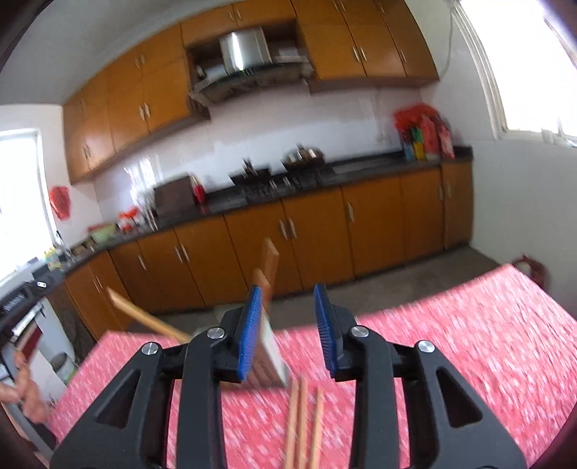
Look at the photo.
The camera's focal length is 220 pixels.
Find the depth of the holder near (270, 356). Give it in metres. 0.28 m
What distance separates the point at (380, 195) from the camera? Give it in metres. 1.37 m
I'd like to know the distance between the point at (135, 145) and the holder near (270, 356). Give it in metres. 1.99 m
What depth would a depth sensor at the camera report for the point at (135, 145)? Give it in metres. 1.47 m
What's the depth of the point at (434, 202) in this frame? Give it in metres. 1.38 m
